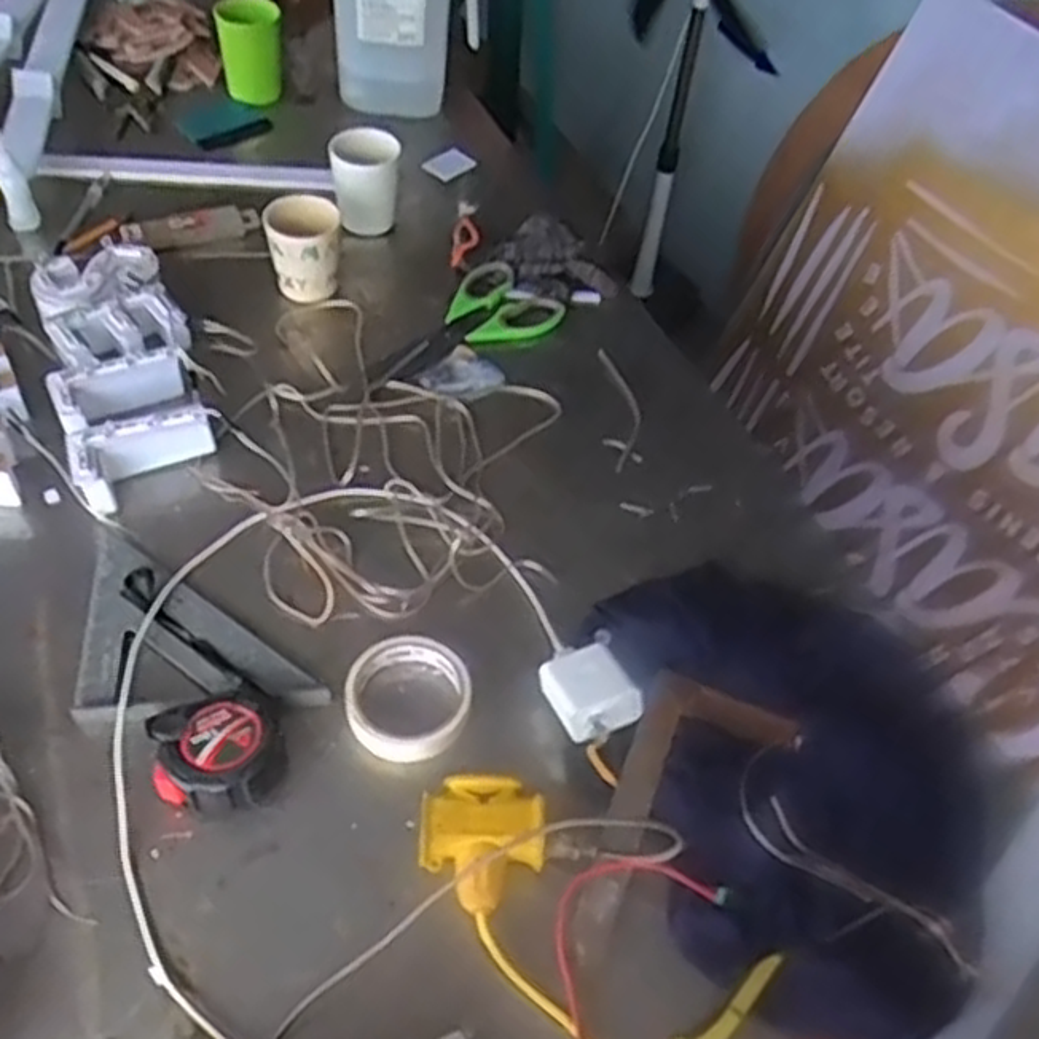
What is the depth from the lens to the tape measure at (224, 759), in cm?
71.2
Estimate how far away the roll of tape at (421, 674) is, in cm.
73.8
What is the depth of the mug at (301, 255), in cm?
105.3
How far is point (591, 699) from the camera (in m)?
0.722
